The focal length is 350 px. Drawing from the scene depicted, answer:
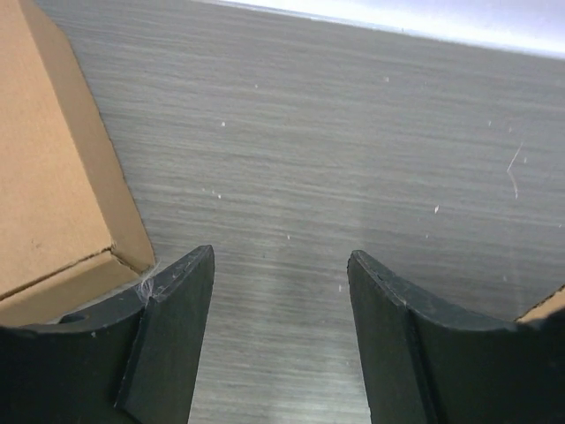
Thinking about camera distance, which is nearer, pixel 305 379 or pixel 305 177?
pixel 305 379

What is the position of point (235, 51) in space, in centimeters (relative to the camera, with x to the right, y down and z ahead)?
(-4.8, -16.4, 34.9)

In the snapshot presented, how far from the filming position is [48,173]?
21.5 centimetres

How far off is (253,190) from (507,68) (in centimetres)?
31.2

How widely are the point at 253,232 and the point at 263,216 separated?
1.6 cm

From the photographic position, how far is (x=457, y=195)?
304 mm

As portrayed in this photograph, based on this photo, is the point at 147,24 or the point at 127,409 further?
the point at 147,24

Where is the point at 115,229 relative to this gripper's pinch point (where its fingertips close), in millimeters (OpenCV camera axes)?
(-101, -7, 63)

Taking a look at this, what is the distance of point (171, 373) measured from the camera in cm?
9.7

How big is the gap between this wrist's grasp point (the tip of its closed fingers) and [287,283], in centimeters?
11.8

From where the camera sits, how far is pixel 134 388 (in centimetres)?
7.3

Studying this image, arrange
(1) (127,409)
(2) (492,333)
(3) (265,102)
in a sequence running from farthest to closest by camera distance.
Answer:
1. (3) (265,102)
2. (1) (127,409)
3. (2) (492,333)

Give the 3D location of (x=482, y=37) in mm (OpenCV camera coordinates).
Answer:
(224, -197, 383)

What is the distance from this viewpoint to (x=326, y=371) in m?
0.240

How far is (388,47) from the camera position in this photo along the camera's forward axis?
0.368 meters

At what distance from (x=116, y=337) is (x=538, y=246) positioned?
33.6cm

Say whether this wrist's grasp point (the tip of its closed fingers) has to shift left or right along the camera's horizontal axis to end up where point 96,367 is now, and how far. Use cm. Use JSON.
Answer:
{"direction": "left", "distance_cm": 3.0}

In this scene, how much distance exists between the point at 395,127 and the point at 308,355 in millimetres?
219

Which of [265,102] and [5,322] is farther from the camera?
[265,102]

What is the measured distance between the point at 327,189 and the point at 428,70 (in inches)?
7.30

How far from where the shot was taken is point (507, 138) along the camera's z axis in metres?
0.334

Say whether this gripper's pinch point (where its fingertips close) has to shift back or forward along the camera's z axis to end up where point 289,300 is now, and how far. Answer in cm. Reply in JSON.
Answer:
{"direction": "forward", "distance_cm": 10.7}

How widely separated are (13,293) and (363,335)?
7.48 inches

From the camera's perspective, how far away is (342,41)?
0.366 meters

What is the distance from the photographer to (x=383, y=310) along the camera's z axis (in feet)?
0.322

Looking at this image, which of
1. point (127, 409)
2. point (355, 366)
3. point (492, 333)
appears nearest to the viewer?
point (492, 333)

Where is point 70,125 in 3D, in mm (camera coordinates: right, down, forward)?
(-144, -59, 233)
